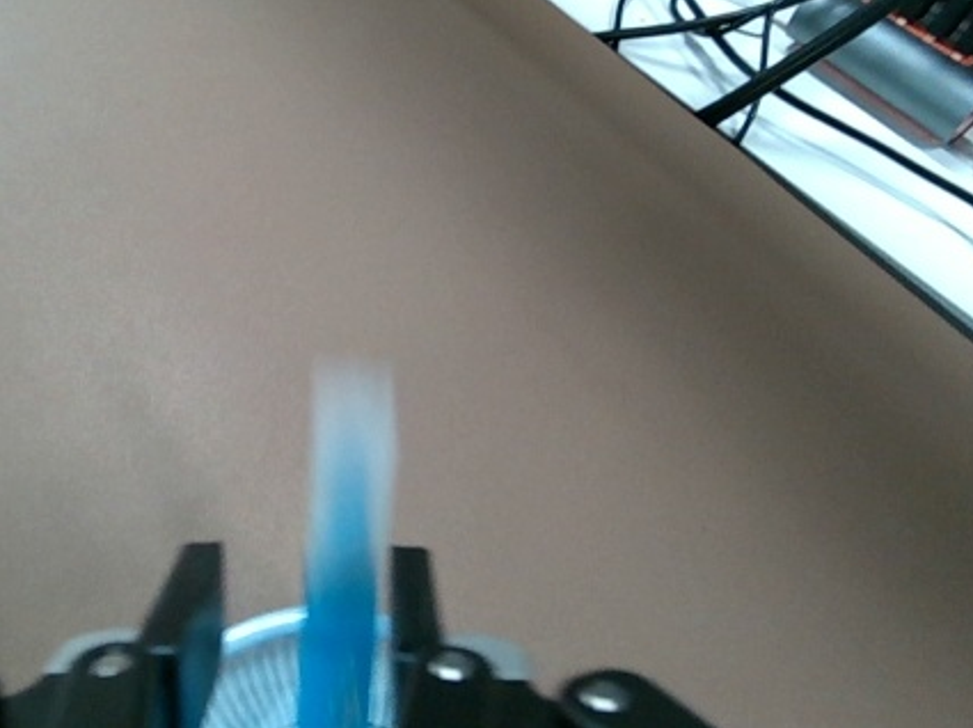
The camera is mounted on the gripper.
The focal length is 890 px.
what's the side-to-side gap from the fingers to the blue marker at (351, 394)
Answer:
Right by 0.6 cm.
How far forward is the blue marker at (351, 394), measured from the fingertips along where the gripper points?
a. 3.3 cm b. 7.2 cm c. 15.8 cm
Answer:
c
